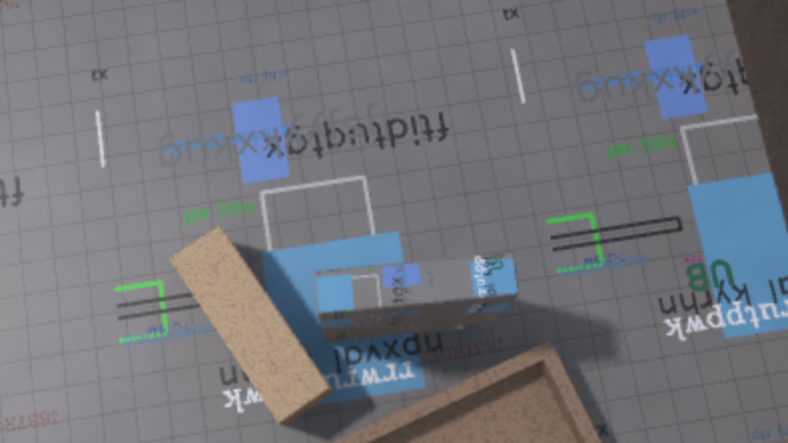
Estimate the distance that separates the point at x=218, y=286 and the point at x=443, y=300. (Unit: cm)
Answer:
13.2
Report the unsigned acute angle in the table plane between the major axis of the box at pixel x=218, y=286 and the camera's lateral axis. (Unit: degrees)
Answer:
55
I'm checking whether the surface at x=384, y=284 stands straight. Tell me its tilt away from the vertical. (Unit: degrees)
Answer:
90
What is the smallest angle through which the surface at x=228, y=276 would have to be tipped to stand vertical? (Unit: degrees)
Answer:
90
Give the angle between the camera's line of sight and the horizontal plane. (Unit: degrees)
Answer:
77
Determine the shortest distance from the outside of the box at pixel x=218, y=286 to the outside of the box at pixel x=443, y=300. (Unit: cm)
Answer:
1.2
